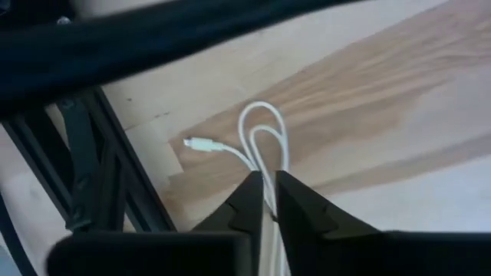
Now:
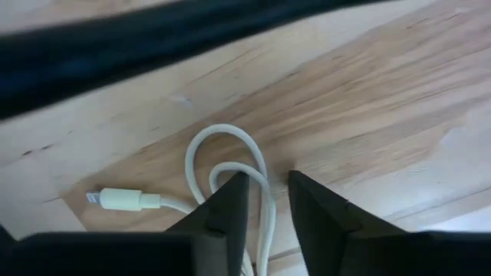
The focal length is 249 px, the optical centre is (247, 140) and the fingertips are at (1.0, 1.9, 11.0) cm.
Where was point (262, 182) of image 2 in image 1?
[280, 139]
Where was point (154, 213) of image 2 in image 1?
[219, 154]
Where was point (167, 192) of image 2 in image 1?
[227, 141]
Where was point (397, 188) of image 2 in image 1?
[371, 149]
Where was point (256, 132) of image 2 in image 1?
[280, 106]
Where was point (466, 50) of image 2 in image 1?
[413, 55]
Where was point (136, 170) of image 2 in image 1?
[211, 127]
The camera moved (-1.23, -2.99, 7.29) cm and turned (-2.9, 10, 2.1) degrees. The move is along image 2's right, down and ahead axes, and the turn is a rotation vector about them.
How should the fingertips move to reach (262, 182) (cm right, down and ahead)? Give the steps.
In image 1: (280, 139)
Lens distortion: small
With the camera's turn undone = (280, 139) rotated by (2.9, -10, -2.1) degrees = (236, 126)
Disparity in y = 126 − 182 = -56 px
Pixels from centre = 126 − 140 = -14 px
Depth = (focal length × move down − pixels from centre × move ahead) / disparity = (249 × (-2.99) − (-14) × 7.29) / (-56) = (-744.51 − (-102.06)) / (-56) = -642.45 / (-56) = 11.5 cm
Right of the camera = (x − centre x) × depth / focal length = (262 − 247) × 11.5 / 249 = 0.7 cm
Down from the camera = (y − centre y) × depth / focal length = (182 − 140) × 11.5 / 249 = 1.9 cm
Offset = (right, down, depth) − fingertips = (0.7, 1.9, 11.5) − (1.0, 1.9, 11.0) = (-0.3, 0.0, 0.5) cm
Would closing now pinch that exact spot? yes
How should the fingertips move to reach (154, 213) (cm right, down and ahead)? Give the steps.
In image 1: (219, 154)
Lens distortion: small
With the camera's turn undone = (219, 154) rotated by (2.9, -10, -2.1) degrees = (174, 143)
Disparity in y = 143 − 213 = -70 px
Pixels from centre = 143 − 140 = 3 px
Depth = (focal length × move down − pixels from centre × move ahead) / disparity = (249 × (-2.99) − 3 × 7.29) / (-70) = (-744.51 − 21.87) / (-70) = -766.38 / (-70) = 10.9 cm
Right of the camera = (x − centre x) × depth / focal length = (154 − 247) × 10.9 / 249 = -4.1 cm
Down from the camera = (y − centre y) × depth / focal length = (213 − 140) × 10.9 / 249 = 3.2 cm
Offset = (right, down, depth) − fingertips = (-4.1, 3.2, 10.9) − (1.0, 1.9, 11.0) = (-5.1, 1.3, -0.1) cm
Would closing now pinch that exact spot? no
